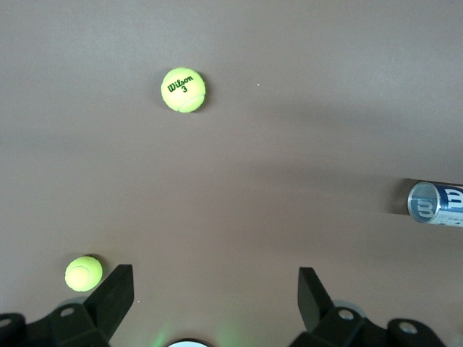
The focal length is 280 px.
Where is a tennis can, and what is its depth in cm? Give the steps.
Position in the image: (435, 204)
Endpoints: (432, 223), (436, 182)
Size in pixels = sqrt((436 - 432)^2 + (223 - 182)^2) = 41 px
True size ≈ 7.3 cm
Distance from the camera = focal length * true size / size in pixels = 280 * 7.3 / 41 = 49.9 cm
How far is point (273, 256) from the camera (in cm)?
59.0
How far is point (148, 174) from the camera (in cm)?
52.9
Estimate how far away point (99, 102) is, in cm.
48.4
